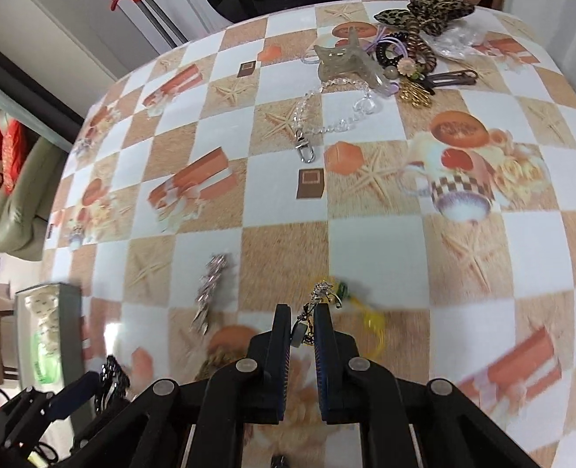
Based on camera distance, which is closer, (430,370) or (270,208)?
(430,370)

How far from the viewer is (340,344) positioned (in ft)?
0.300

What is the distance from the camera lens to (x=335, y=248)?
18.0 cm

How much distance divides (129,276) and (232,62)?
26.9 cm

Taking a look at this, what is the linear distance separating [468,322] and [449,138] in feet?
0.462

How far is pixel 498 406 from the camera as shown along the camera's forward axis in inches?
4.38

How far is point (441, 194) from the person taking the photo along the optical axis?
0.553 feet

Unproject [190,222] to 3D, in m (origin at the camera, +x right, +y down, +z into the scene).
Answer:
(-0.084, -0.010, 0.223)

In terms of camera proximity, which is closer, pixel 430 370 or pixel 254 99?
pixel 430 370

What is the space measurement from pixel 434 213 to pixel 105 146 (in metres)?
0.417

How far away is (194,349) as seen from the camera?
0.187 metres

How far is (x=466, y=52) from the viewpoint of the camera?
0.587 feet

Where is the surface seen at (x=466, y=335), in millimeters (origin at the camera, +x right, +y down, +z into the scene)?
(114, 65, 137)

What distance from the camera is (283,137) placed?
22.0 cm

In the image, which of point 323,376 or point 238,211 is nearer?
point 323,376

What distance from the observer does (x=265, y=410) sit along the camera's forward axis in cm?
6.5
